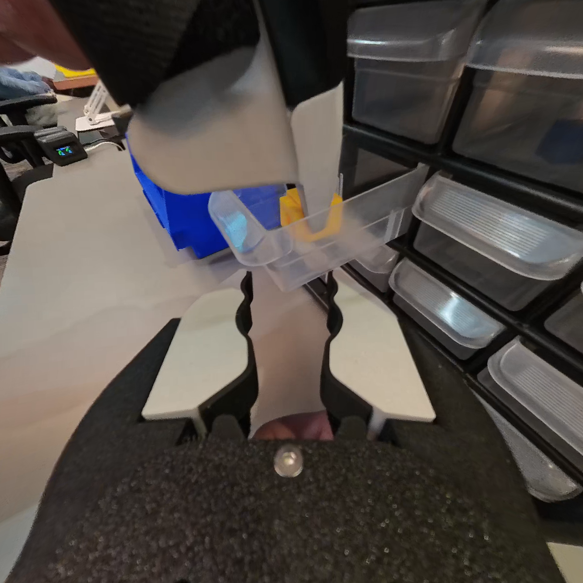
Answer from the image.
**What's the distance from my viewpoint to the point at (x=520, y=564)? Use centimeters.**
3.8 cm

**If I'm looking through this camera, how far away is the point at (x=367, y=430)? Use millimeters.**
65 mm

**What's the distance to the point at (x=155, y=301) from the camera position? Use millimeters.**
270 mm

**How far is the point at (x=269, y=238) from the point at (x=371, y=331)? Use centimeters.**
4.9 cm

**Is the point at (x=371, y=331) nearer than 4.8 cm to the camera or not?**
no

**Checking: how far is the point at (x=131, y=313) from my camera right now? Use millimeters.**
260 mm

